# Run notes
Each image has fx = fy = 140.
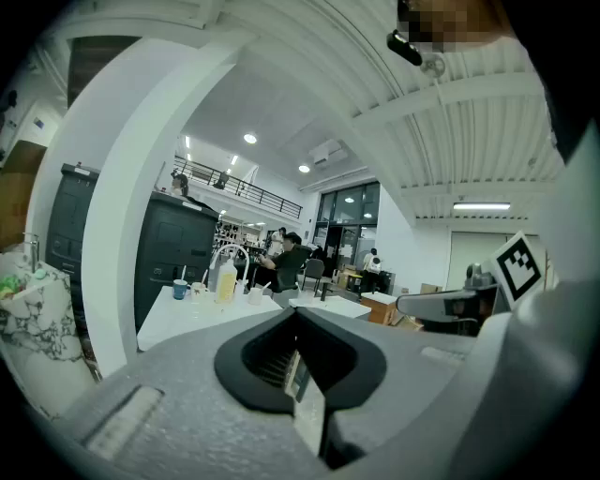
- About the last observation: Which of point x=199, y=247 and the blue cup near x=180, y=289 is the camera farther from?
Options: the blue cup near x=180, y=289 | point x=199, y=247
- point x=199, y=247
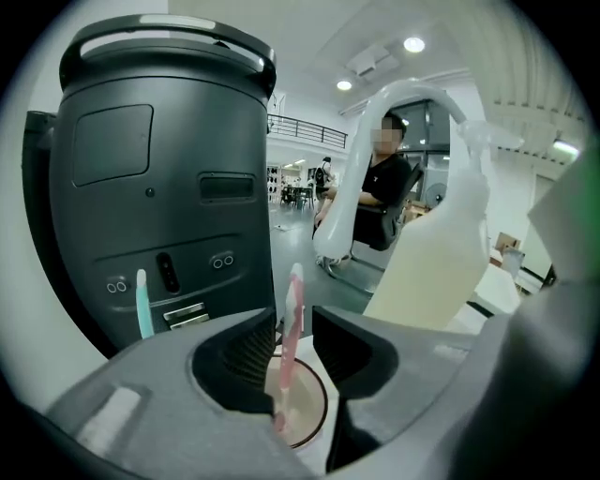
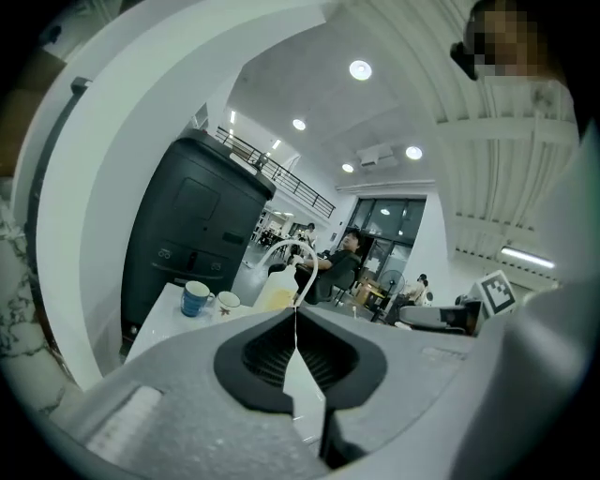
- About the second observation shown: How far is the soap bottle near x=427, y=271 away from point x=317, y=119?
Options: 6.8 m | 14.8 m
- 6.8 m
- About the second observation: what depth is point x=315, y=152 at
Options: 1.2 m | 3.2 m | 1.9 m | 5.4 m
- 5.4 m
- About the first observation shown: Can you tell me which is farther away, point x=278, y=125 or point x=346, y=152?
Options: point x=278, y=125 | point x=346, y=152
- point x=346, y=152
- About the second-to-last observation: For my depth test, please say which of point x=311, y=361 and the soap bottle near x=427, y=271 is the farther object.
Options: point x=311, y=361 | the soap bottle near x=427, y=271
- point x=311, y=361
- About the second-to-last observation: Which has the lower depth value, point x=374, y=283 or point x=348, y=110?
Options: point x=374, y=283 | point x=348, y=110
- point x=374, y=283
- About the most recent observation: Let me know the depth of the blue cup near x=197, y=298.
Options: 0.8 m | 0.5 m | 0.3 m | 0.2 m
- 0.3 m
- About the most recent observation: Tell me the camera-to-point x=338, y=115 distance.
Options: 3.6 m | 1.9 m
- 3.6 m
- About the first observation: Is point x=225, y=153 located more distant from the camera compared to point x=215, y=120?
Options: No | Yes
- Yes
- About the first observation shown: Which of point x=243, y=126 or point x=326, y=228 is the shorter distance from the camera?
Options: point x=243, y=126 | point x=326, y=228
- point x=243, y=126
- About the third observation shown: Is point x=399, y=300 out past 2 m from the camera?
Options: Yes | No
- Yes
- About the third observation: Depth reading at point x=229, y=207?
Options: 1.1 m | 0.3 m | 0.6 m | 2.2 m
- 0.6 m
